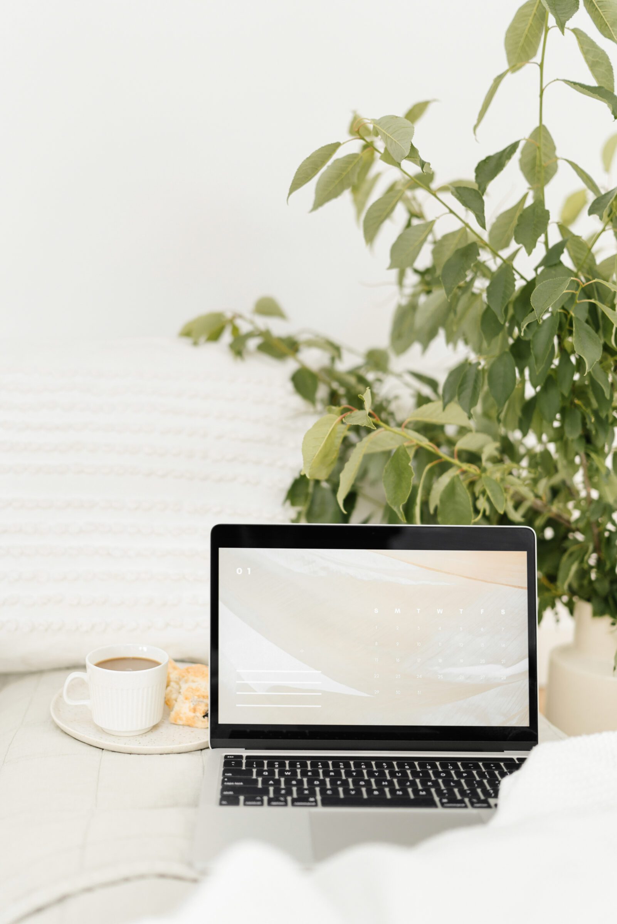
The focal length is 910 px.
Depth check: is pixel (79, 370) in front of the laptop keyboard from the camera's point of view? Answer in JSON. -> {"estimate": false}
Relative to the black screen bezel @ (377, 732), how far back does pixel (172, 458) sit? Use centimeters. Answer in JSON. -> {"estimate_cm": 21.6}
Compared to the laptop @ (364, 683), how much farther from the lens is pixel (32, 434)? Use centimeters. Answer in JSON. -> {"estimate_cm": 17.7}
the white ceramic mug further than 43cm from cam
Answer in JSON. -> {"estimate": true}
